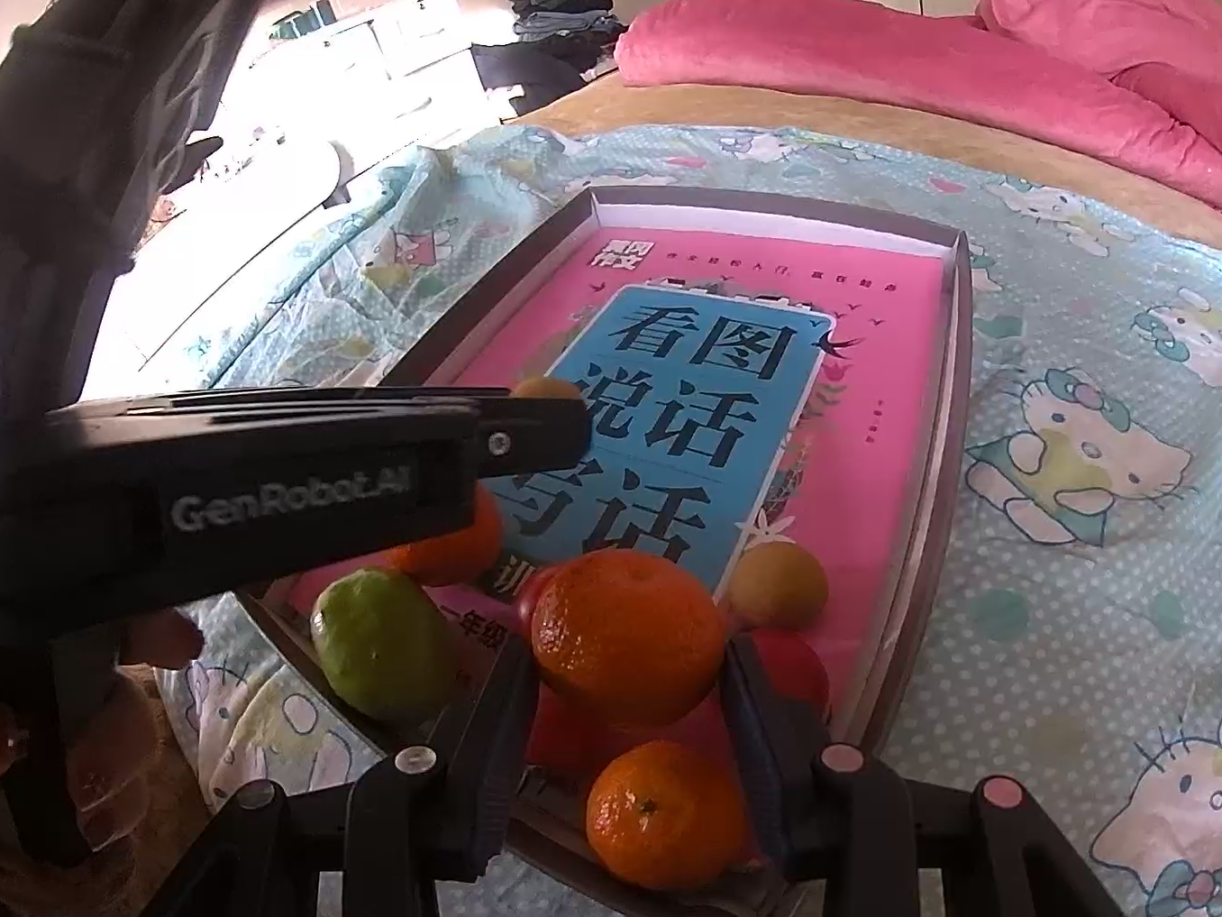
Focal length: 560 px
width check, the orange at column 629, row 635 vs 97 mm: is it wider
Answer yes or no. Answer: no
